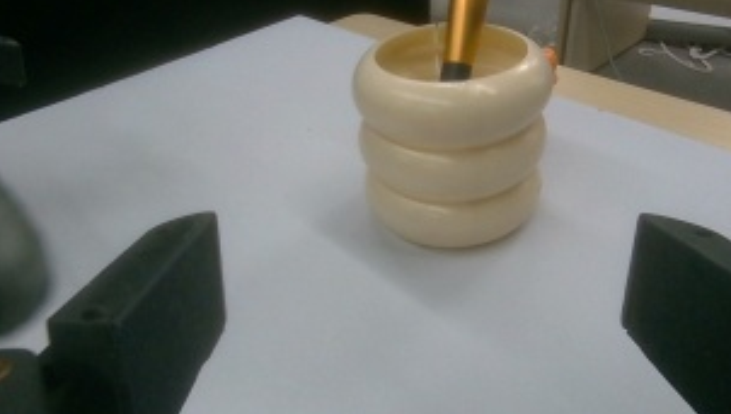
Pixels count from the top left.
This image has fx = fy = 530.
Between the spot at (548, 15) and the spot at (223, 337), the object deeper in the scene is the spot at (548, 15).
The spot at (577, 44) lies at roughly 1732 mm from the camera.
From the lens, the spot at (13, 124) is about 475 mm away.
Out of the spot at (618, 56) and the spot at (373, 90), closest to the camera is the spot at (373, 90).
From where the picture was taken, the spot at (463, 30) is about 285 mm away.
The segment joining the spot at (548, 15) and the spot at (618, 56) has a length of 345 mm.
